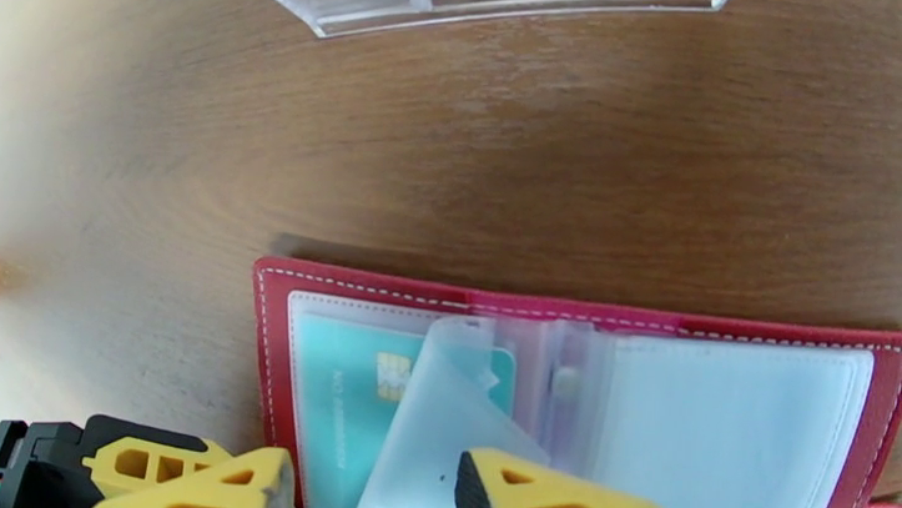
Considering the red stitched folding card holder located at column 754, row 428 and the blue card, the one nearest the gripper tips turns out to be the blue card.
